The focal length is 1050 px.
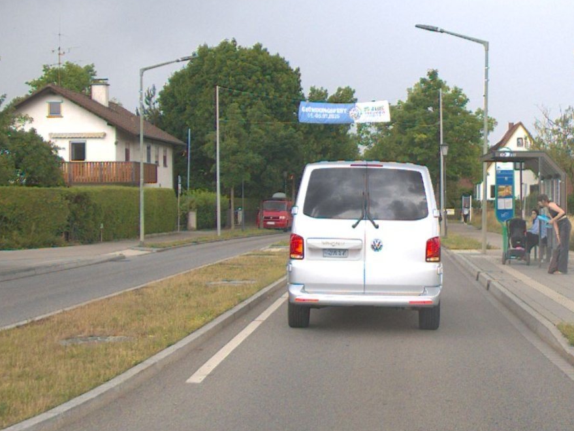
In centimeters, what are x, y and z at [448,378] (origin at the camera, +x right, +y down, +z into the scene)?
(141, 135, 911)

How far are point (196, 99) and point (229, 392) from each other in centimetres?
7230

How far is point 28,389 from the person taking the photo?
8.39 m

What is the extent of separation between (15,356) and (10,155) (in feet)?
138

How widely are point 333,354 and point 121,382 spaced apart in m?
2.91

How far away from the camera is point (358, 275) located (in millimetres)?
11848

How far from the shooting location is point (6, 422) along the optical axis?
713 cm

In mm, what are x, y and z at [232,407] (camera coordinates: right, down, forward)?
(-398, 1370, 8008)

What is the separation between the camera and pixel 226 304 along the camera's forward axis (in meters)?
14.6

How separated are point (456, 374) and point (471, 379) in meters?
0.31

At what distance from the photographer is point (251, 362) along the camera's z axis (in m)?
10.2

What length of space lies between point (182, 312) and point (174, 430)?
7.00 m

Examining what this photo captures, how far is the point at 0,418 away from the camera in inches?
282

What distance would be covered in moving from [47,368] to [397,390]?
10.3 ft

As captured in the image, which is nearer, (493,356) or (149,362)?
(149,362)

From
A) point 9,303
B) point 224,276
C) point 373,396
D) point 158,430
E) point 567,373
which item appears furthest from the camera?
point 224,276

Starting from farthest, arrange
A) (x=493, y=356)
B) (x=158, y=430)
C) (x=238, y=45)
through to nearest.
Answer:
1. (x=238, y=45)
2. (x=493, y=356)
3. (x=158, y=430)

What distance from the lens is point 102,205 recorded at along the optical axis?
41.1 metres

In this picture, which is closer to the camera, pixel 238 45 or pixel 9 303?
pixel 9 303

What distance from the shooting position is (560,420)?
733 centimetres

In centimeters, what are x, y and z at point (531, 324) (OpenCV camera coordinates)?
(312, 133, 1325)

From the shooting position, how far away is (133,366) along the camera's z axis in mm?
9274

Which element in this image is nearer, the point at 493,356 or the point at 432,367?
the point at 432,367
